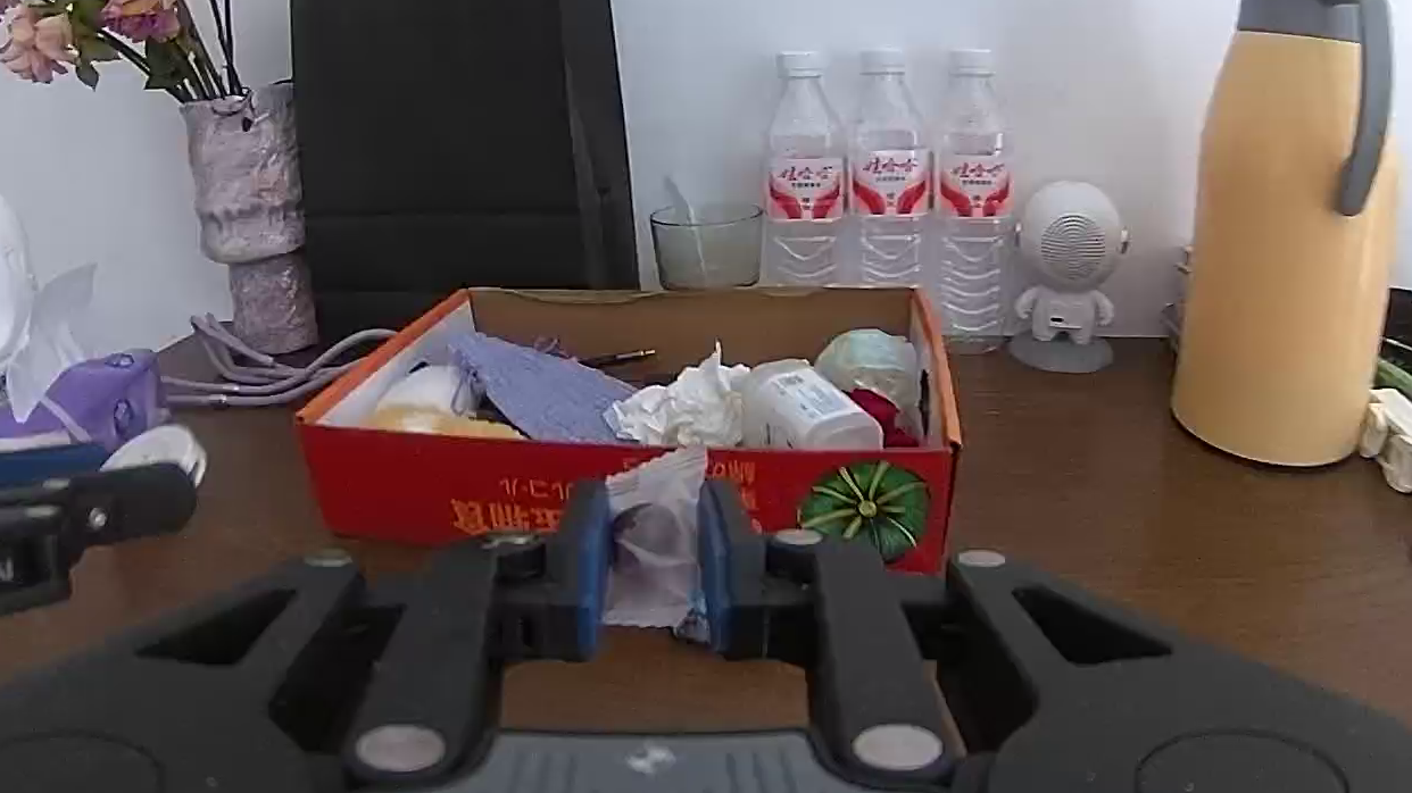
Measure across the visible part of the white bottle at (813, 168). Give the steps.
Real span ≈ 5.7 cm
Edge pixels: (767, 167), (845, 170)
Span in the image = √((845 − 767)² + (170 − 167)²) = 78 px
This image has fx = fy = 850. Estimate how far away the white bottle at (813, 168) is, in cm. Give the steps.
Depth = focal length × real span ÷ span in the image = 850 × 5.7 ÷ 78 = 62.1 cm
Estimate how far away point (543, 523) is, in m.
0.393
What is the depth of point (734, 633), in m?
0.092
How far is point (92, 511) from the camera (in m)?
0.149
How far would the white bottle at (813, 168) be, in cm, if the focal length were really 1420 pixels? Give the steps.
Depth = focal length × real span ÷ span in the image = 1420 × 5.7 ÷ 78 = 103.8 cm
